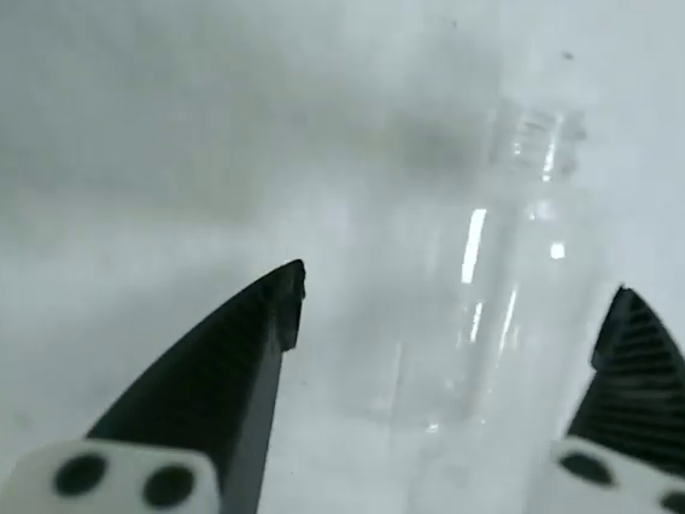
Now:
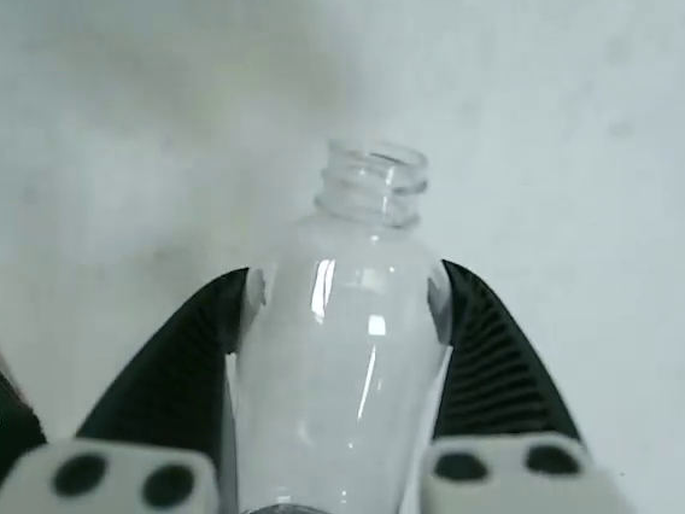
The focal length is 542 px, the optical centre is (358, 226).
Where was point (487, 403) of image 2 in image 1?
on the gripper
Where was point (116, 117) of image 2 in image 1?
[29, 232]
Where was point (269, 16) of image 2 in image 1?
[219, 109]
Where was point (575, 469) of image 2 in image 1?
on the gripper
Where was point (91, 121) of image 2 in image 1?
out of view
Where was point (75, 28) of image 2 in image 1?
out of view
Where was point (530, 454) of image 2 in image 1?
on the gripper
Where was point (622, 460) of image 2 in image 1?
out of view
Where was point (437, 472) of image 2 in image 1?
on the gripper
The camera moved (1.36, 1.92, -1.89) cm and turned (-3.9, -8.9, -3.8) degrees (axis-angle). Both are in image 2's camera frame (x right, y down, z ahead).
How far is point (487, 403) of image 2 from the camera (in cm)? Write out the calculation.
Same point in image 1: it moves with the camera, so can't triangulate
Estimated depth: about 9.4 cm
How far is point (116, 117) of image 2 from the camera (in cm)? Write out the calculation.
Same point in image 1: (29, 232)
Lens distortion: small
Corrected for the turn = (29, 232) rotated by (3.9, 8.9, 3.8) degrees = (136, 178)
Parallax in y = 178 - 117 = 61 px
Pixels from centre = 178 - 226 = -48 px
Depth = (focal length * move down - pixels from centre * move ahead) / parallax = (542 * 1.92 - (-48) * (-1.89)) / 61 = (1040.64 - 90.72) / 61 = 949.92 / 61 = 15.6 cm
